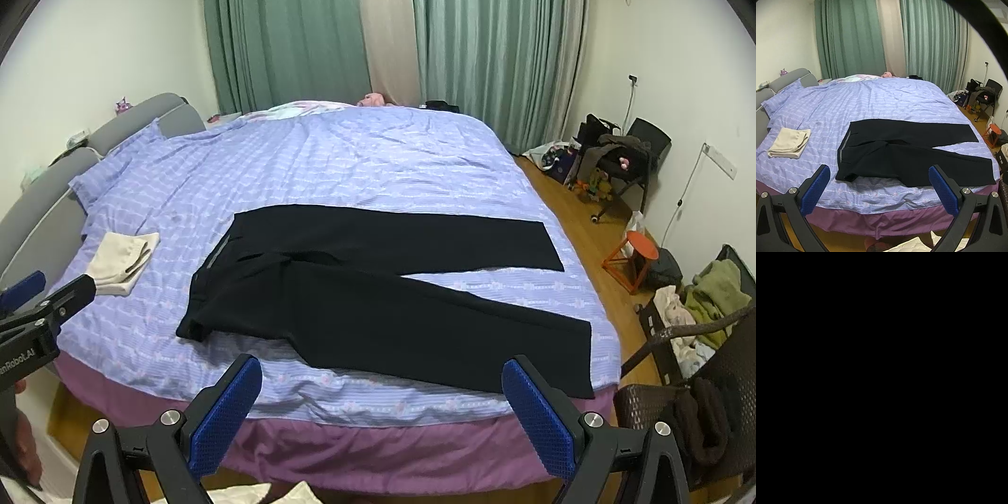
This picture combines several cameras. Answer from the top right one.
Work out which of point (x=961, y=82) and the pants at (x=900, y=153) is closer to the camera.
The pants at (x=900, y=153) is in front.
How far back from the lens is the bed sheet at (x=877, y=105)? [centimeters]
It's about 100.4 cm away.
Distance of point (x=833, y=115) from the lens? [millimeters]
About 901 mm.
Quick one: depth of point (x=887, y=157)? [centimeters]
Point (x=887, y=157) sits about 55.5 cm away.
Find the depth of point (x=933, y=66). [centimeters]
Somewhere near 222.4 cm.
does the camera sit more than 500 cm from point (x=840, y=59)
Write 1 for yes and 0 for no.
0
